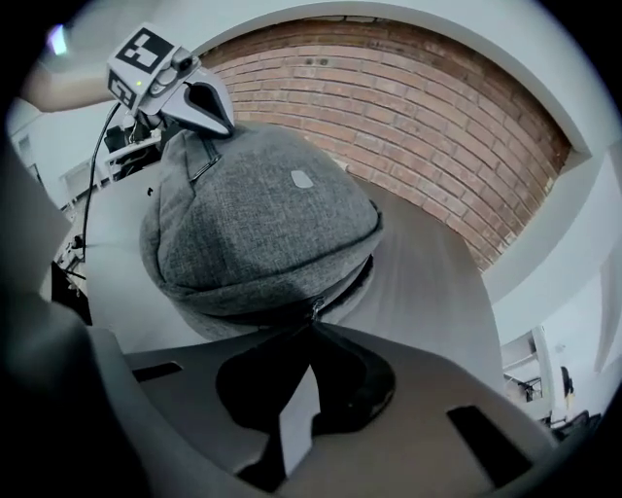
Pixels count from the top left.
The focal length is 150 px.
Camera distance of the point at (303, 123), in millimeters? 539 mm from the camera.
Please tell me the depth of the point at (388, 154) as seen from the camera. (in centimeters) The camera is 47.0 cm from the point at (388, 154).
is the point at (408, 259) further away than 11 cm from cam yes
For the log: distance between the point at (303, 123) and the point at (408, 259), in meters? They're about 0.688 m apart.
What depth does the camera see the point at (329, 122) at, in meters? About 0.494 m from the camera.
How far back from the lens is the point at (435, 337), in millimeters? Its depth is about 162 mm.
